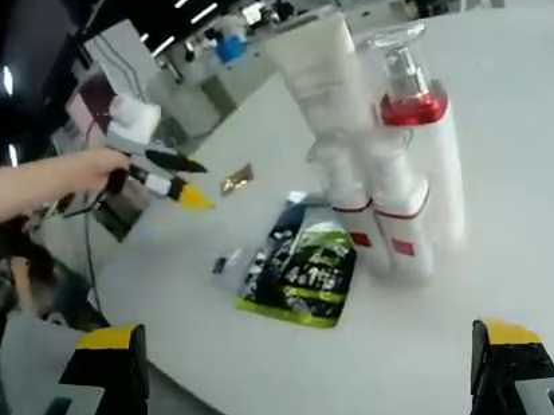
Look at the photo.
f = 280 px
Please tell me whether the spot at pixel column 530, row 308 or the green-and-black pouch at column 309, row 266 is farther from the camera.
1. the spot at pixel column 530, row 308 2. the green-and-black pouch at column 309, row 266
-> 2. the green-and-black pouch at column 309, row 266
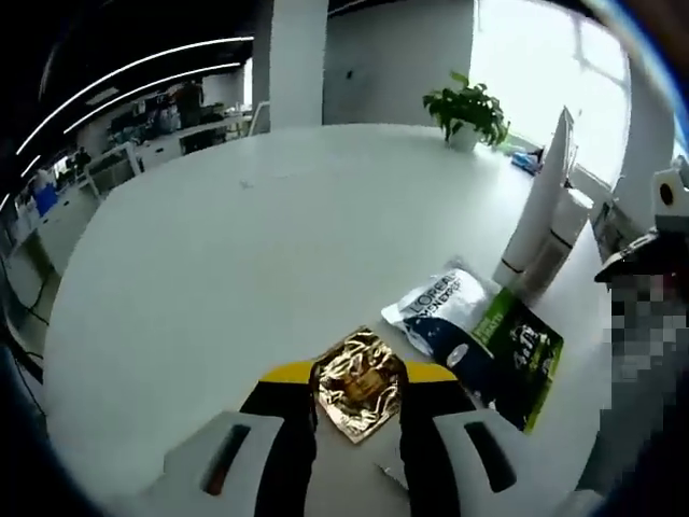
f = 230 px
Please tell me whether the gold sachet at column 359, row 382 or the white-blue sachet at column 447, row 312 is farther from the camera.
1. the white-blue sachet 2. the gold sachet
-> 1. the white-blue sachet
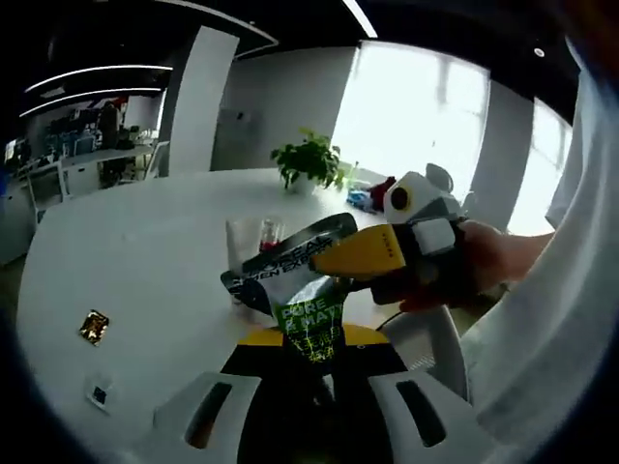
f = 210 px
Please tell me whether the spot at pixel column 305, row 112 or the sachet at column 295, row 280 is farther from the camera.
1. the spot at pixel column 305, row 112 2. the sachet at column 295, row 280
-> 1. the spot at pixel column 305, row 112
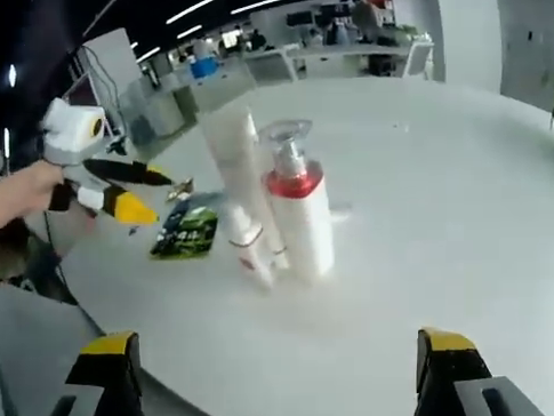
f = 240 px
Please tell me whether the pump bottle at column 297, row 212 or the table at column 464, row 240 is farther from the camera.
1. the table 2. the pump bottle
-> 1. the table
